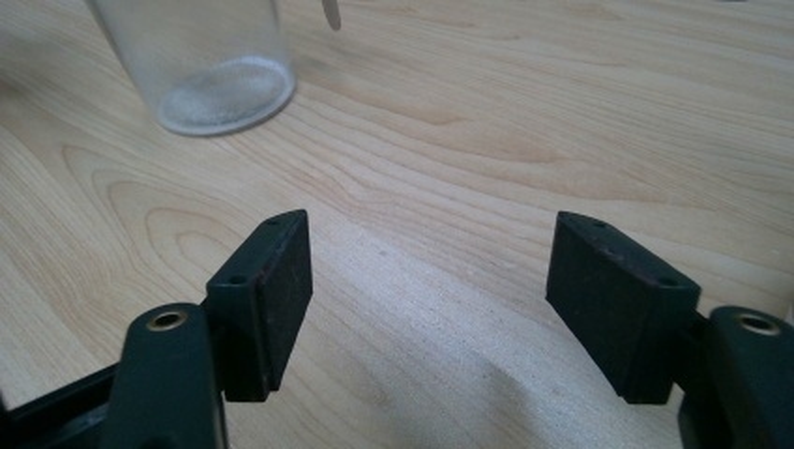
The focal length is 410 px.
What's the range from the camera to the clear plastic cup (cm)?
17.1 cm.

